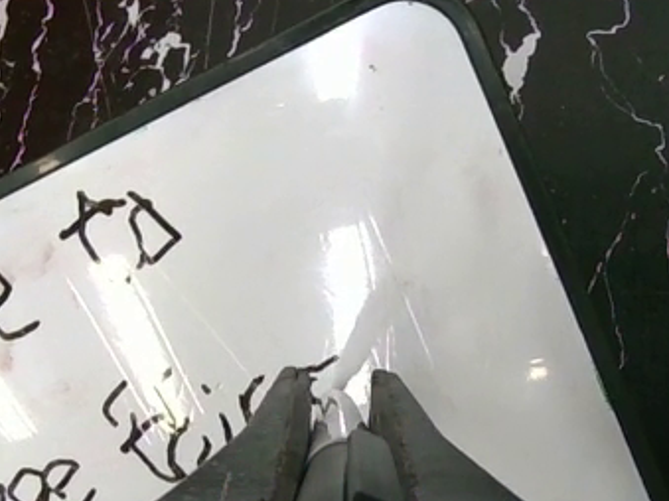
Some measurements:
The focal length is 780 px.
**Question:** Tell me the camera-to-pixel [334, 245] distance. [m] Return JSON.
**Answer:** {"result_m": 0.210}

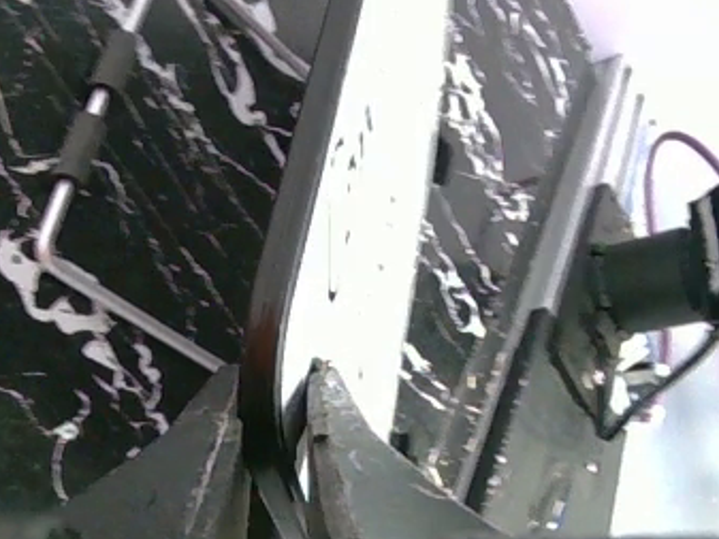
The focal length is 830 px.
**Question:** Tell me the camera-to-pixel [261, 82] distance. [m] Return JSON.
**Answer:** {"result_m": 0.349}

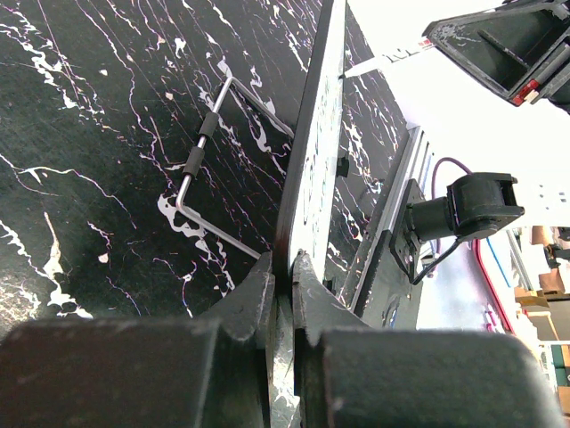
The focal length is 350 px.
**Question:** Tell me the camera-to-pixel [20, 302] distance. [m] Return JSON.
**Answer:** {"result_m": 0.168}

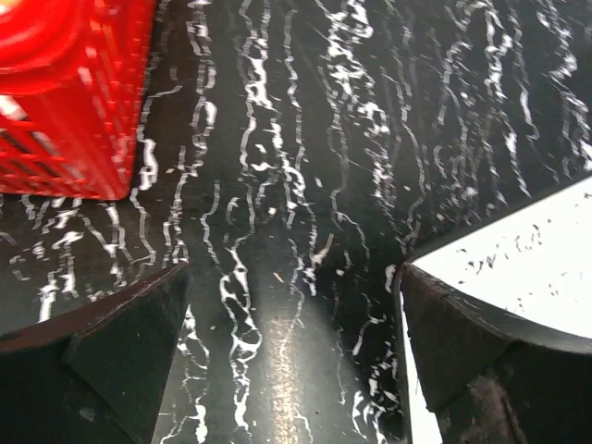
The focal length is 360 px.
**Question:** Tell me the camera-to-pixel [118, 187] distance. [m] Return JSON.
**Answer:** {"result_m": 0.292}

